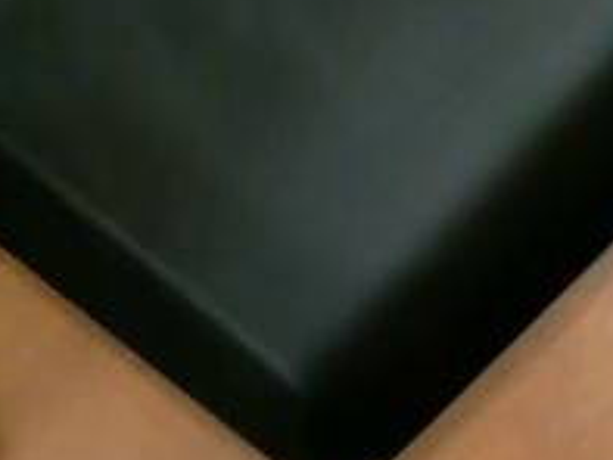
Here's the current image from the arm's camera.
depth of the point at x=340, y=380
32.8 cm
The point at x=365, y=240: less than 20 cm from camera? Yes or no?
no
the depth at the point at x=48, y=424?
33.9 cm
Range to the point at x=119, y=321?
32.5 cm
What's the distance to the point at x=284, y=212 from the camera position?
31.3 cm
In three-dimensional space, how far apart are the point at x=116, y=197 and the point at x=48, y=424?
8.3 cm
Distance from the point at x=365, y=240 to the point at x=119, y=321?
8.3 cm
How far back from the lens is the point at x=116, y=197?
31.4 cm
